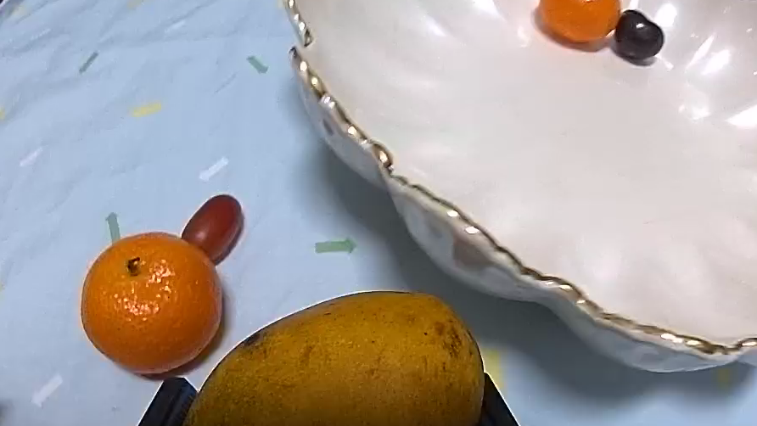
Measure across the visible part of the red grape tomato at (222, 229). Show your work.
True size ≈ 1.9 cm
Edge pixels: (198, 209), (238, 242)
Apparent size = √((238 - 198)² + (242 - 209)²) = 52 px
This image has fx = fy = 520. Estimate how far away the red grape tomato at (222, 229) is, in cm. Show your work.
Distance = focal length · true size / apparent size = 520 · 1.9 / 52 = 19.0 cm
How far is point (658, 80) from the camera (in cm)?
23.3
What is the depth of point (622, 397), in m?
0.15
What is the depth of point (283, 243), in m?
0.19
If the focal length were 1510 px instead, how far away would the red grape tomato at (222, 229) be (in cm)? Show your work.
Distance = focal length · true size / apparent size = 1510 · 1.9 / 52 = 55.2 cm
